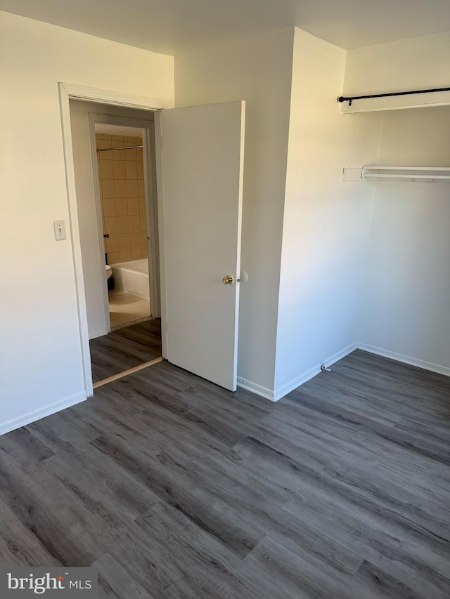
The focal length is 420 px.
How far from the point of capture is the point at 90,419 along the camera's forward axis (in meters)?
2.82

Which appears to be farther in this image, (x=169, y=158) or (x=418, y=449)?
(x=169, y=158)

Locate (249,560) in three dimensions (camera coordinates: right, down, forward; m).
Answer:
(0.10, 1.12, 1.82)

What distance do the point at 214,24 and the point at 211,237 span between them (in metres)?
1.26

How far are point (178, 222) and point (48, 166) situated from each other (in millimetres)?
986

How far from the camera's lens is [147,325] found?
15.2 feet

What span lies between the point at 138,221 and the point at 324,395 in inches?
176

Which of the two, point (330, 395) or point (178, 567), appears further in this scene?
point (330, 395)

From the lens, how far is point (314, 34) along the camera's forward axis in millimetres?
2584

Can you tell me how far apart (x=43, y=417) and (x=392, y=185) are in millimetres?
3229

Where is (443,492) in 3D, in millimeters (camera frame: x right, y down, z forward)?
(1151, 1020, 2230)

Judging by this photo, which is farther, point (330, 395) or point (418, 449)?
point (330, 395)

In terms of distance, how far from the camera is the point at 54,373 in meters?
2.85

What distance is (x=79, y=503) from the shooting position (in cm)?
212

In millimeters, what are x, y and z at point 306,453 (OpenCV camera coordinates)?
(489, 919, 2525)

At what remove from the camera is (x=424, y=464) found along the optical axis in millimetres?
2445

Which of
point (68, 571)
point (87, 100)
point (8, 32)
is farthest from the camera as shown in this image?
point (87, 100)

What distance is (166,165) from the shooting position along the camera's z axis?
316 centimetres

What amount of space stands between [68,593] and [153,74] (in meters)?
3.09

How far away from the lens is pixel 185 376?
11.2ft

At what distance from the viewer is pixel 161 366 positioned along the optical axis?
3602 millimetres

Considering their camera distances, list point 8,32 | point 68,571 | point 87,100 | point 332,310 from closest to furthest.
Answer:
point 68,571 → point 8,32 → point 87,100 → point 332,310

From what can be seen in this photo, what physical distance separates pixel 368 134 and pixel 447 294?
143cm
